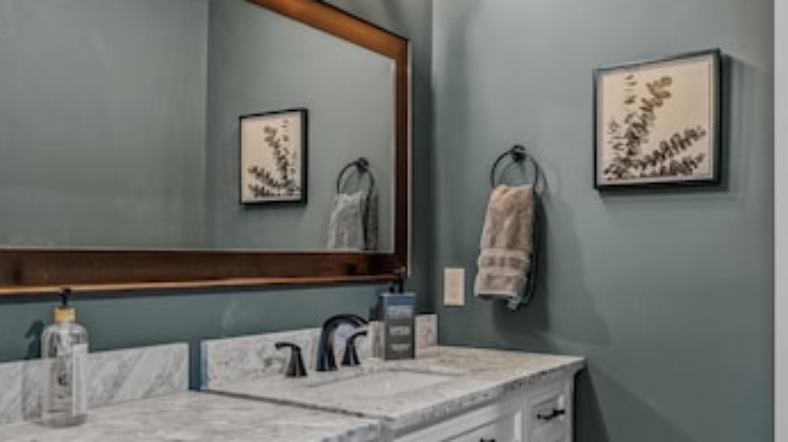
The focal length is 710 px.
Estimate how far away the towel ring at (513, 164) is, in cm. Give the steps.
Edges: (488, 176), (543, 176)
Real size ≈ 18.1 cm
Size in the image = 543 - 488 = 55 px
Depth = focal length × real size / size in the image = 710 × 18.1 / 55 = 233.7 cm
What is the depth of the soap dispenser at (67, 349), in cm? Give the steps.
Edges: (65, 288), (63, 425)
Real size ≈ 25.6 cm
Size in the image = √((65 - 63)² + (425 - 288)²) = 137 px
Depth = focal length × real size / size in the image = 710 × 25.6 / 137 = 132.7 cm
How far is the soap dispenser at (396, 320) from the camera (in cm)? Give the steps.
Edges: (395, 272), (399, 360)
Real size ≈ 26.4 cm
Size in the image = √((399 - 395)² + (360 - 272)²) = 88 px
Depth = focal length × real size / size in the image = 710 × 26.4 / 88 = 213.0 cm
